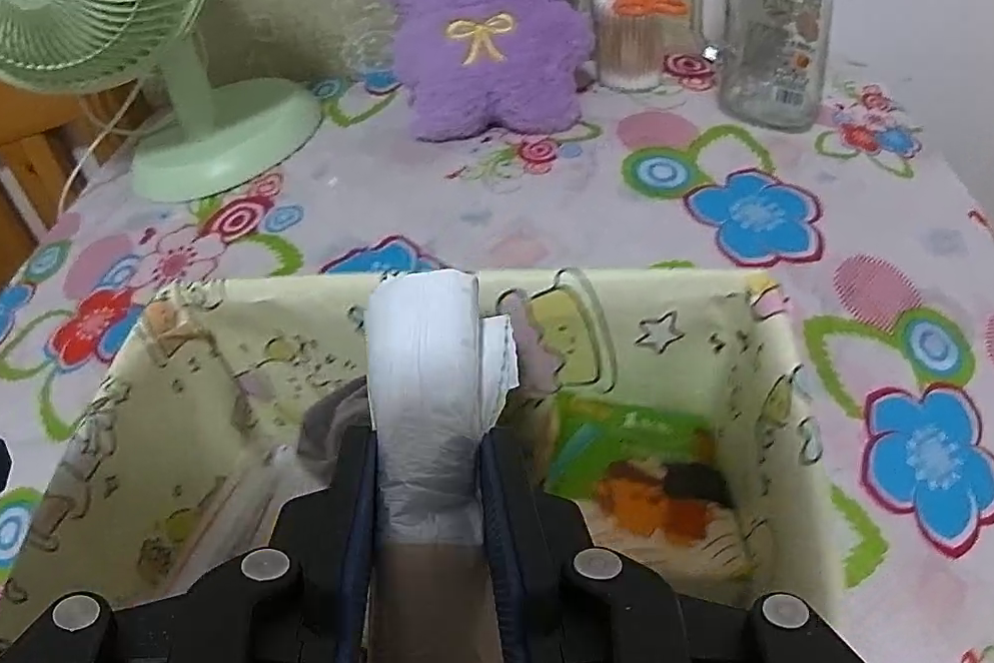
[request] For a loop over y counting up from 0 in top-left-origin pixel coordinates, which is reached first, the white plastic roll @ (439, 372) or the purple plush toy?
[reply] The purple plush toy.
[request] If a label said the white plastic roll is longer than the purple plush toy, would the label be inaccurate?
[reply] Yes.
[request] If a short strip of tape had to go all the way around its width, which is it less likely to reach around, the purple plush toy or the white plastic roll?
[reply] The purple plush toy.
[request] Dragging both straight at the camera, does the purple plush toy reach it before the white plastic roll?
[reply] No.
